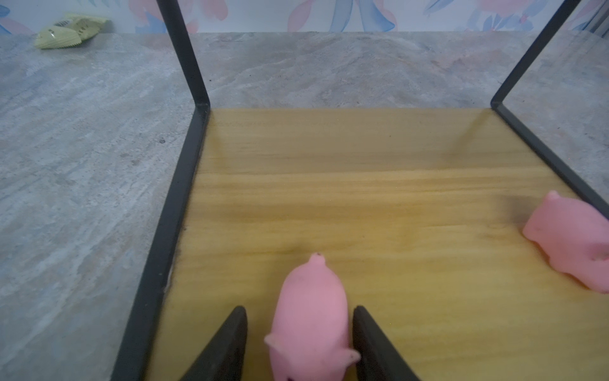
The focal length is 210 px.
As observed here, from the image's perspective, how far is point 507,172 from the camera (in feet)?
0.536

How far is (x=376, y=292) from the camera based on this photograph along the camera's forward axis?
0.361 feet

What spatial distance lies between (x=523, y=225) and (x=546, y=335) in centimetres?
6.1

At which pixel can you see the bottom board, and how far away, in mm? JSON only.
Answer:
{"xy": [362, 197], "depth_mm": 143}

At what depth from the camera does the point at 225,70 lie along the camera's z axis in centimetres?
25.5

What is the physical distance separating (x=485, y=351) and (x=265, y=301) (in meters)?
0.105

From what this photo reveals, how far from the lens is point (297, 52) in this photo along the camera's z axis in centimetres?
29.1

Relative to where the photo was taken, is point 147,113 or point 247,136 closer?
point 247,136

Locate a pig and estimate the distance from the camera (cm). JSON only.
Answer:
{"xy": [309, 317], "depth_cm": 8.0}

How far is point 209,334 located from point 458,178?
18.3cm

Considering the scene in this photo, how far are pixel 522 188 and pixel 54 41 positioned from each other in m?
0.501

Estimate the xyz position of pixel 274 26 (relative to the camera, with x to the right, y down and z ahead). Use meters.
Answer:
(-0.041, -0.257, 0.350)

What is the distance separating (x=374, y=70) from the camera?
27.1 centimetres

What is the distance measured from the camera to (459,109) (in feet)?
0.687

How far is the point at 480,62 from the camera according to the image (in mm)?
299

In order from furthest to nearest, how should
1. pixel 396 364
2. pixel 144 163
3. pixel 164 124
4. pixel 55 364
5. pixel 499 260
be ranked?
pixel 164 124
pixel 144 163
pixel 499 260
pixel 55 364
pixel 396 364

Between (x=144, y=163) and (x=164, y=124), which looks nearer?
(x=144, y=163)

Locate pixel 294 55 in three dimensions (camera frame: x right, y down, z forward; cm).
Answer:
(-0.7, -17.5, 28.6)

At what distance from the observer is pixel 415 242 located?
0.415 ft
